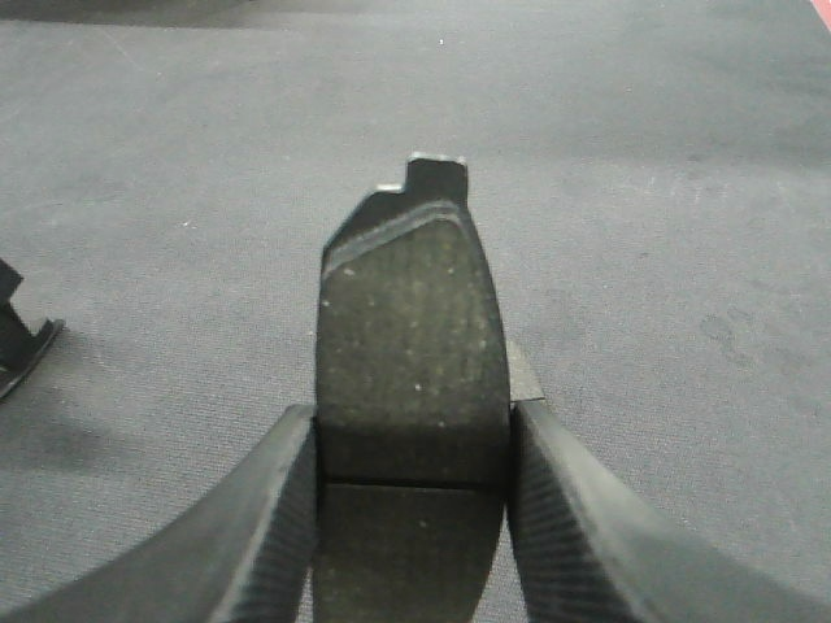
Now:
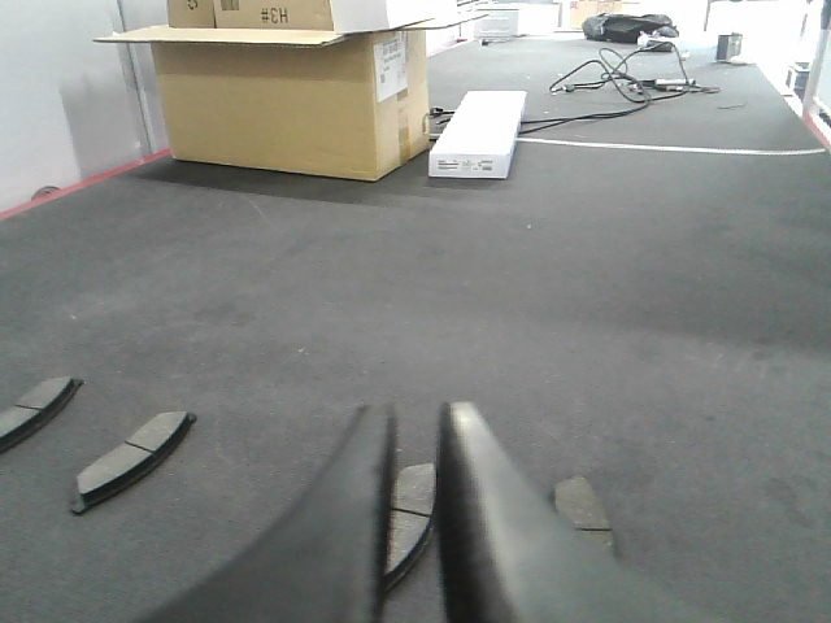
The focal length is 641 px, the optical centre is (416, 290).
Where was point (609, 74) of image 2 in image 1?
out of view
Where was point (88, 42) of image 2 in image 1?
out of view
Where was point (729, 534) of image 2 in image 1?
[664, 383]
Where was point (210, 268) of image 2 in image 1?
[66, 128]
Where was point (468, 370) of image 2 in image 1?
hidden
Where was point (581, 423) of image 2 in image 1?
[507, 277]
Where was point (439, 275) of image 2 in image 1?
[341, 114]
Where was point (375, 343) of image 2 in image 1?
[273, 206]
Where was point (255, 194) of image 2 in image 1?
[111, 25]
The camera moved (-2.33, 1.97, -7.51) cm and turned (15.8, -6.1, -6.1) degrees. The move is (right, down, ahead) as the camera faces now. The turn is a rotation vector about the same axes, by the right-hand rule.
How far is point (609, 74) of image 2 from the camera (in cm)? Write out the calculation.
Match in image 1: out of view, so can't triangulate
Depth by eye ≈ 200.3 cm
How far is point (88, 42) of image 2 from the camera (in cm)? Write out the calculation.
Match in image 1: out of view, so can't triangulate
Depth by eye ≈ 120.9 cm
